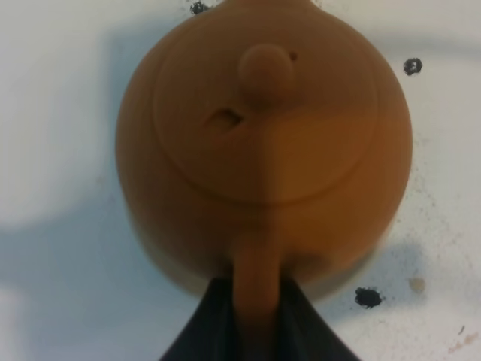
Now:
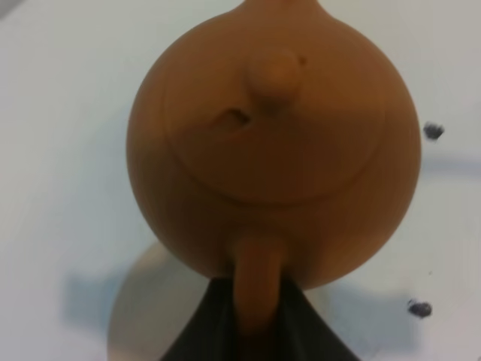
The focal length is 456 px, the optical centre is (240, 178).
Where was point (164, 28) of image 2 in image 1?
out of view
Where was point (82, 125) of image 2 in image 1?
out of view
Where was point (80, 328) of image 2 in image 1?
[80, 146]
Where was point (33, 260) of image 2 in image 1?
[22, 48]
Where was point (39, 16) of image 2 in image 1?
out of view
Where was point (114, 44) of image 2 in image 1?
out of view
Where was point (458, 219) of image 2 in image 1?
out of view
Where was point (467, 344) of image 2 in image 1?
out of view
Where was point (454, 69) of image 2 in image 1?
out of view
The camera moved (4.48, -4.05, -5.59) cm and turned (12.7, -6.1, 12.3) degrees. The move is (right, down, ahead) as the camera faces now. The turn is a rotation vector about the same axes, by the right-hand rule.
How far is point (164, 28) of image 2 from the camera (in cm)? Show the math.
Match in image 1: out of view, so can't triangulate
Depth ≈ 30.6 cm
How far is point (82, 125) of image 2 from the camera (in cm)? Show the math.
Match in image 1: out of view, so can't triangulate
Depth ≈ 30.0 cm
